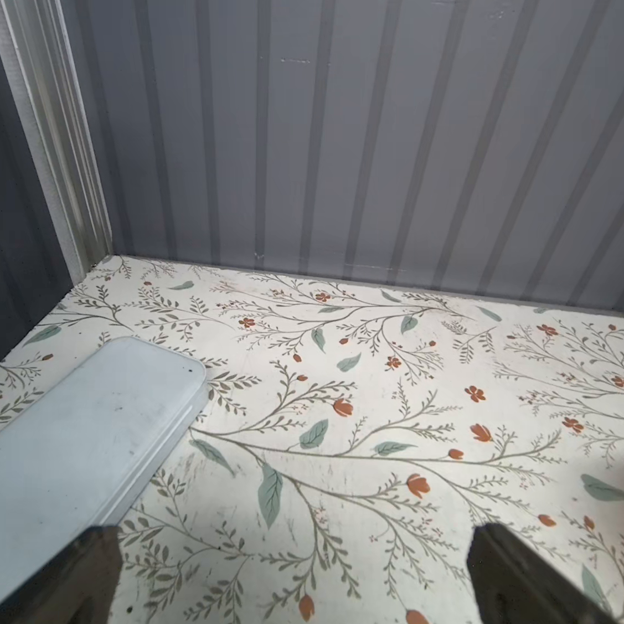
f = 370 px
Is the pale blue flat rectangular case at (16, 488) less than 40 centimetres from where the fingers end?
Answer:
Yes.
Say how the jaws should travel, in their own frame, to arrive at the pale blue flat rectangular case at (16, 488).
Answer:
14.3 centimetres to the left, 6.9 centimetres down and 7.8 centimetres forward.
